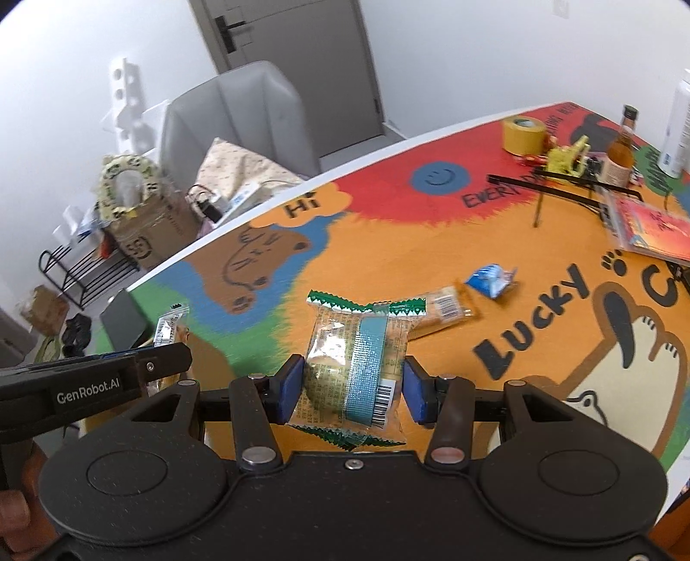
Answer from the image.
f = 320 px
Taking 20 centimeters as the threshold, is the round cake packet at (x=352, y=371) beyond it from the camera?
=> no
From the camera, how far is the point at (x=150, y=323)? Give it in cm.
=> 40.8 centimeters
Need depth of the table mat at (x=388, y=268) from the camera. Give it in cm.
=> 38.2 centimeters
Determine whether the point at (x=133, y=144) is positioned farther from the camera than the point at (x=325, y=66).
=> no
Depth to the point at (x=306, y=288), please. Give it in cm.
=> 39.1 centimeters
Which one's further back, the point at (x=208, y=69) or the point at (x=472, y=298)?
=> the point at (x=208, y=69)
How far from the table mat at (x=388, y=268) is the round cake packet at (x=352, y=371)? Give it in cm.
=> 26.1 centimeters
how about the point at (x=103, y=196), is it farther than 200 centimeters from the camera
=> no
